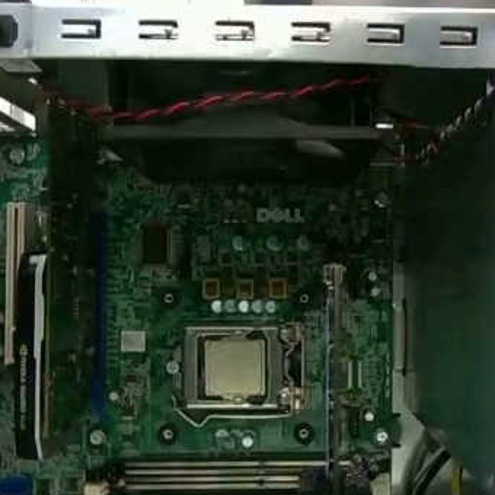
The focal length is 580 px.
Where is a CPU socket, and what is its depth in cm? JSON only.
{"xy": [233, 363], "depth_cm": 31.6}
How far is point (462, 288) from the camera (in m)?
0.228
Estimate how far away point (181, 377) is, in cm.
31.8
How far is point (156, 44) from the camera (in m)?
0.166
